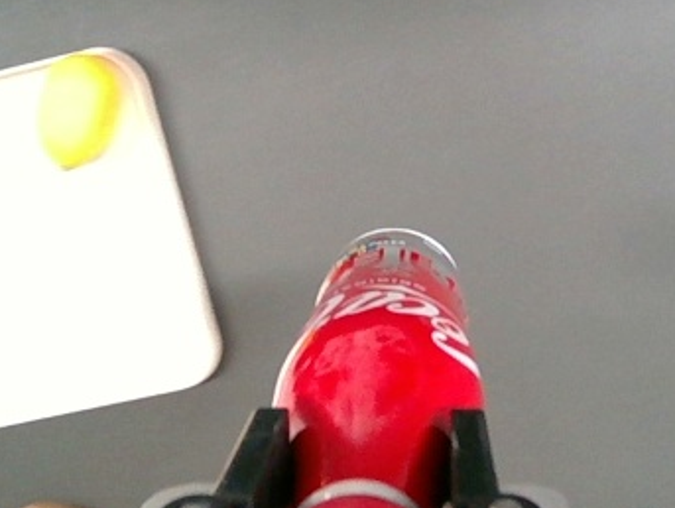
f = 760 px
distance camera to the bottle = 15.6 cm
